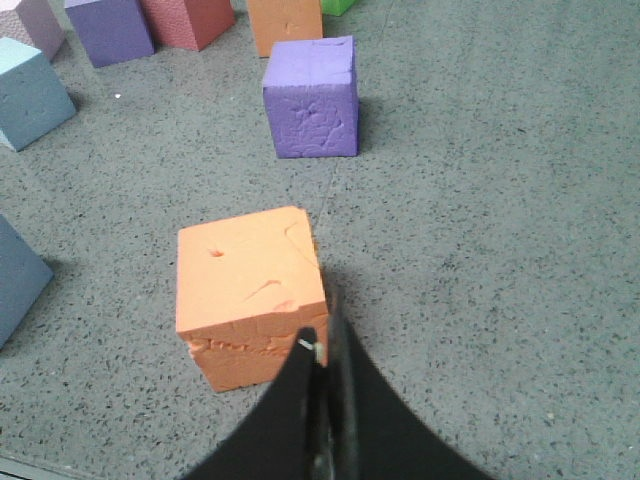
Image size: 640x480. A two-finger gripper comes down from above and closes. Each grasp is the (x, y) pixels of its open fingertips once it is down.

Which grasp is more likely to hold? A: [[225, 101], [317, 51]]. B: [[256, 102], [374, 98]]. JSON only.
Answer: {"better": "B", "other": "slips"}

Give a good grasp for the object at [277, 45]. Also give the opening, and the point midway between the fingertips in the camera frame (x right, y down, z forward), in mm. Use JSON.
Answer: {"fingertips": [[260, 102], [370, 96]], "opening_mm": 80, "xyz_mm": [-1, -92, 353]}

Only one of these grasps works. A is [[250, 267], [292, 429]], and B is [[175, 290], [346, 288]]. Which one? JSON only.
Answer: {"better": "B", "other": "finger_hits_object"}

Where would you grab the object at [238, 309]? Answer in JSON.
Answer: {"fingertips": [[173, 316], [344, 281]]}

